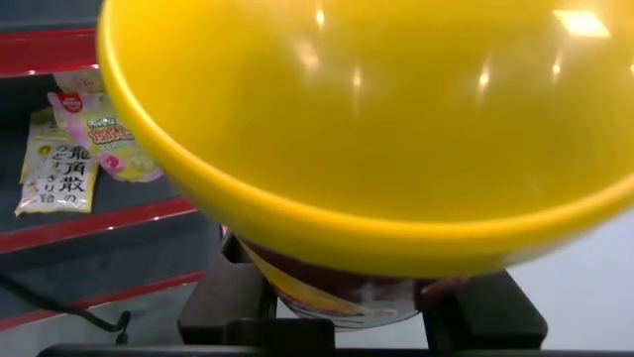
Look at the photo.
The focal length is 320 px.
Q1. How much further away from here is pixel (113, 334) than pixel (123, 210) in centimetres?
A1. 31.3

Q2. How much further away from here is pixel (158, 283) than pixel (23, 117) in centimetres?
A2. 26.1

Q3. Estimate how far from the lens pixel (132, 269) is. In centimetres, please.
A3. 99.7

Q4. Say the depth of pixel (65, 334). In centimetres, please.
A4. 96.1

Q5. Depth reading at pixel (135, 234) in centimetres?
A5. 102.5

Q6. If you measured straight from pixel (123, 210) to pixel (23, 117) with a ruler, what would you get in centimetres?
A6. 33.9

